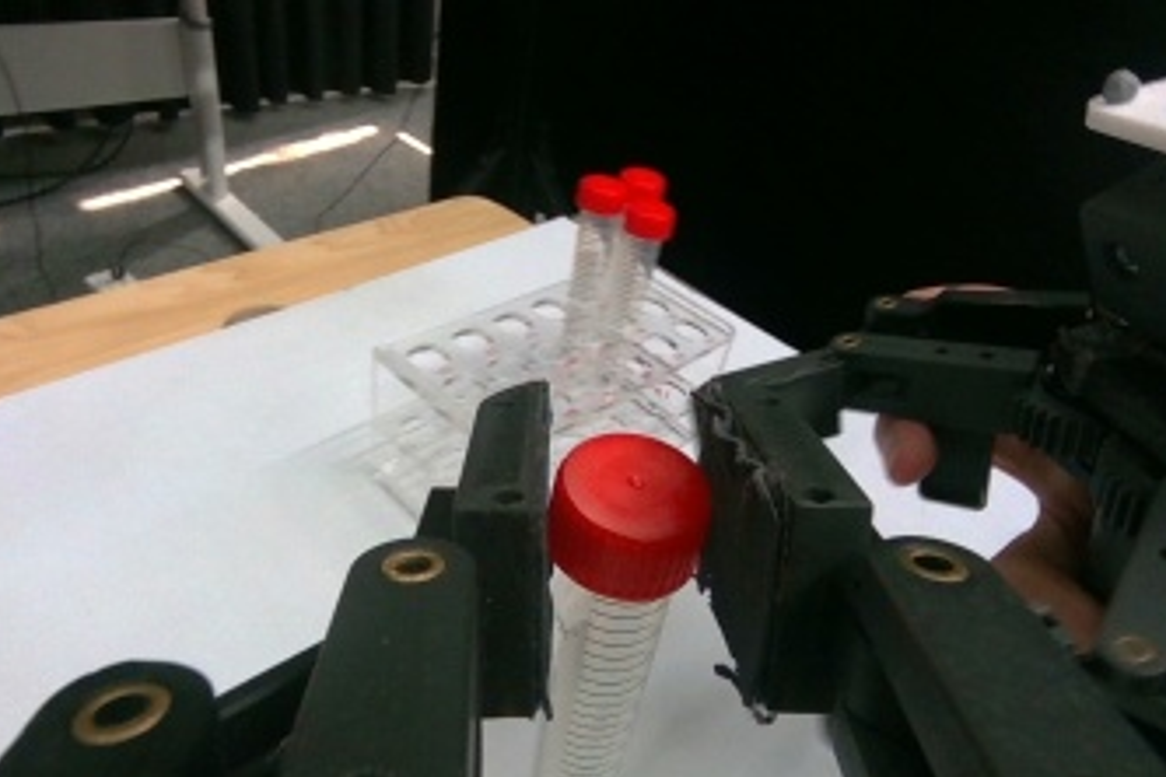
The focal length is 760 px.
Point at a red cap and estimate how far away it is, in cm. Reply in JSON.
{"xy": [632, 495], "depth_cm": 9.3}
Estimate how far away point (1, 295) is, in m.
1.388
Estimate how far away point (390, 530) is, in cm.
33.4
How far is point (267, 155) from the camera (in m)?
2.010
